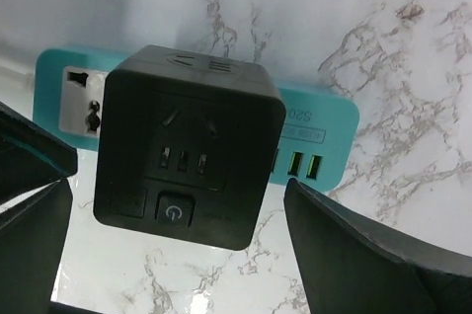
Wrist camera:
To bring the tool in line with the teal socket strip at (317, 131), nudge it right.
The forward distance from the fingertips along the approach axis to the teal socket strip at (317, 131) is 1.6 inches.
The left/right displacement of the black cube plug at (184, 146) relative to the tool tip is 0.1 inches to the right.
